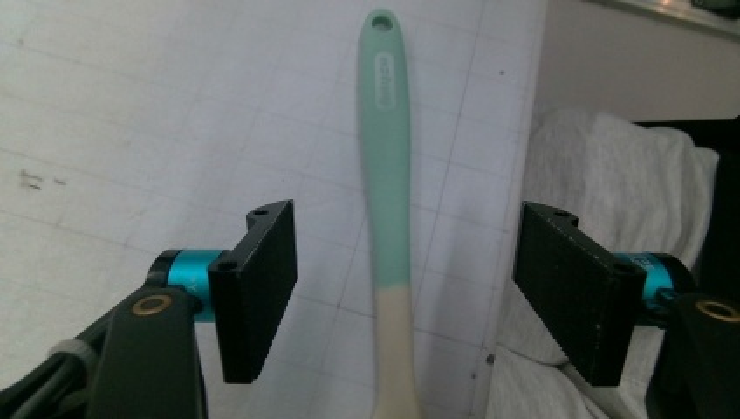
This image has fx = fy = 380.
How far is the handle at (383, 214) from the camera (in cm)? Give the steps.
Physical span ~ 1.4 cm
Endpoints: (366, 215), (408, 213)
Span in the image = sqrt((408 - 366)**2 + (215 - 213)**2) = 42 px
Depth = focal length * physical span / span in the image = 380 * 1.4 / 42 = 12.7 cm
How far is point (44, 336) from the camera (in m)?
0.11
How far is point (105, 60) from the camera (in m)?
0.14
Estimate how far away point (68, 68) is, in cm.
14.0
